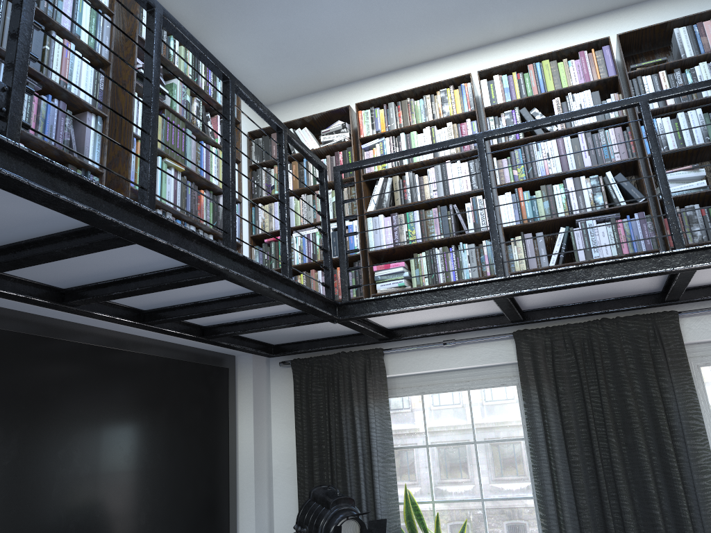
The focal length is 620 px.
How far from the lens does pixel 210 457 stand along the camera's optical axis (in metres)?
3.80

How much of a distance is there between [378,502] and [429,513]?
0.35 meters

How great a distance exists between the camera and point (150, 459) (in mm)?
3303

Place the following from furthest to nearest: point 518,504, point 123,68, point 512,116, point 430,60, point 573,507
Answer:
1. point 430,60
2. point 512,116
3. point 518,504
4. point 573,507
5. point 123,68

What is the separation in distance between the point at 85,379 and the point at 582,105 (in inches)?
130

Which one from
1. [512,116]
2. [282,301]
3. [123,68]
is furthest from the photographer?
[512,116]

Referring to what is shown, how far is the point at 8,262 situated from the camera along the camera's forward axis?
6.92ft

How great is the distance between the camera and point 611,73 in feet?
12.8

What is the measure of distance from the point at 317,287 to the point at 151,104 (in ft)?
7.58

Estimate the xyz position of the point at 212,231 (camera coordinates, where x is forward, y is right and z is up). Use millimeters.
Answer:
(3541, -821, 60)

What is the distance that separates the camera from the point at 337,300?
4.12 m

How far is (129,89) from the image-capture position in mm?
3074

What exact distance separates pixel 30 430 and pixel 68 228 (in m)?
1.14

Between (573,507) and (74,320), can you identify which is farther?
(573,507)

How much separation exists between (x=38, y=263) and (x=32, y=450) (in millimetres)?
995

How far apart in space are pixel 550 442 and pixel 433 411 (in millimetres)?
822

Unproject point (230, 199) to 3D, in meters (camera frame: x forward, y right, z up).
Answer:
(2.50, -0.51, 0.17)

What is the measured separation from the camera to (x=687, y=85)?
3.06 metres

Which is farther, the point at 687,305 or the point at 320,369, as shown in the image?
the point at 320,369

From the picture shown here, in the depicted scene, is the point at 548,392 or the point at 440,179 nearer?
the point at 548,392

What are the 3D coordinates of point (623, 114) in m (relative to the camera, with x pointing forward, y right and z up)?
(3.80, 1.66, 0.79)

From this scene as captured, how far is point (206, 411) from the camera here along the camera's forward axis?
3854 millimetres

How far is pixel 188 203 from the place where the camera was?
11.0 feet
